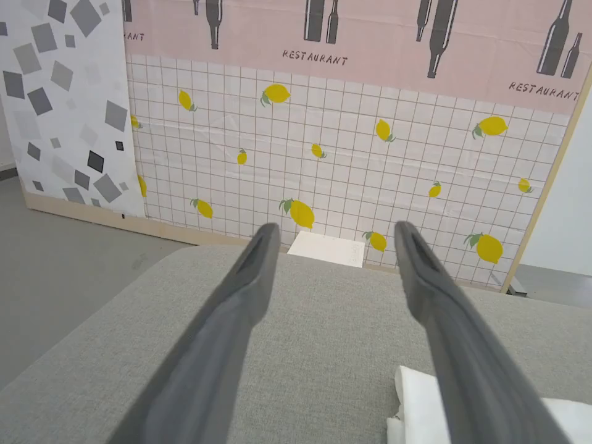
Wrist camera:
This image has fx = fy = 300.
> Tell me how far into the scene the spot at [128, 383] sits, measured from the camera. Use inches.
11.0 inches.
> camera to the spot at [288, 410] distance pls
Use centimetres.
25.9 centimetres.
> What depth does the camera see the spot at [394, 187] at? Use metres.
0.887 metres.
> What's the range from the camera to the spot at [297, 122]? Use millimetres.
879 millimetres.
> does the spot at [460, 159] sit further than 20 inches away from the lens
Yep.
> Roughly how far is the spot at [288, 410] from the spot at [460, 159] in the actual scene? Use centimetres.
79.1 centimetres.
